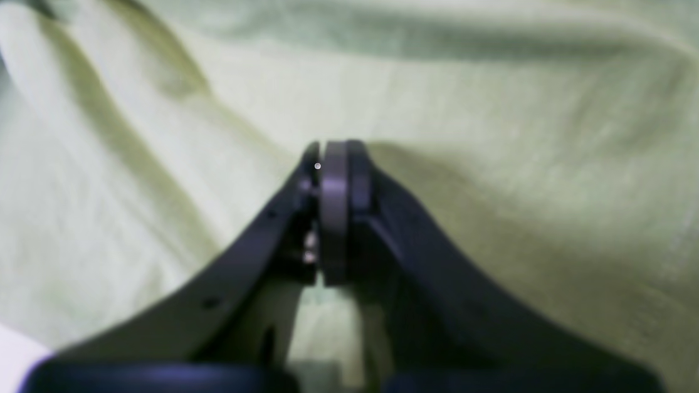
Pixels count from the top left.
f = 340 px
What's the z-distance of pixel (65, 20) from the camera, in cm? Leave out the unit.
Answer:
15.9
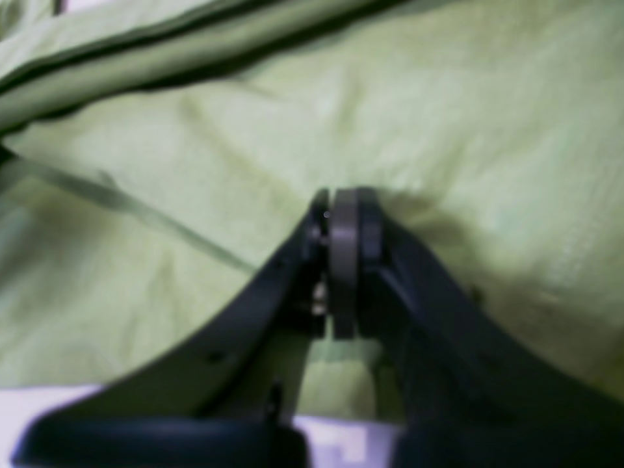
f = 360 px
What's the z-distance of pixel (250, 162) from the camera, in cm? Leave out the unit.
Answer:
13.9
